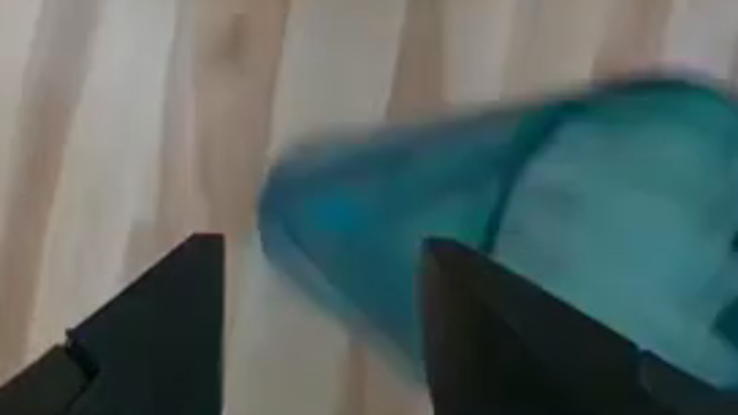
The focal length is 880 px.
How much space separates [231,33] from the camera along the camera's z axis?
1.081 ft

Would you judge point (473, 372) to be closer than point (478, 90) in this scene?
Yes

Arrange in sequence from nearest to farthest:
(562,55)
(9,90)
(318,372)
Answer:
(9,90) < (318,372) < (562,55)

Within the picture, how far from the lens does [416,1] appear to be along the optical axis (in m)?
0.369

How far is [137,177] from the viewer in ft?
1.030

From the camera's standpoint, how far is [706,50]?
1.480 ft

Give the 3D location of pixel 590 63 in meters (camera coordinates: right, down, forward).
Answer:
(0.100, -0.067, 0.416)

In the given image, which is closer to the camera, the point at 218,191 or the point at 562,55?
the point at 218,191

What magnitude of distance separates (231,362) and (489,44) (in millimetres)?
174

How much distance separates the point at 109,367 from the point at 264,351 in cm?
27.5

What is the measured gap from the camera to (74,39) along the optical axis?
0.300 m

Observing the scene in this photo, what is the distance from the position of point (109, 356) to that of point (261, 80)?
272mm

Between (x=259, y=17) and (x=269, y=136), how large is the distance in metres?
0.047

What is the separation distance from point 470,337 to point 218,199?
24.9 centimetres

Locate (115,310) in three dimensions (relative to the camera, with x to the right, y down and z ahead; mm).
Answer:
(-24, 10, 81)

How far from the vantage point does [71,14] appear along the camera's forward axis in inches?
11.78

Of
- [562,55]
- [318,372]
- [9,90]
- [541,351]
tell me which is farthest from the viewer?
[562,55]

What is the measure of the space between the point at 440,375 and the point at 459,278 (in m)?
0.012

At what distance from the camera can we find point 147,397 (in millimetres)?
66

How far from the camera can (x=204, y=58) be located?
1.064 ft

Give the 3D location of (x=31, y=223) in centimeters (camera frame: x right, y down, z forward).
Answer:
(-11.8, 0.6, 29.6)

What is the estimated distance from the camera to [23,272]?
29.6 centimetres

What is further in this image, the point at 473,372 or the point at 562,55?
the point at 562,55
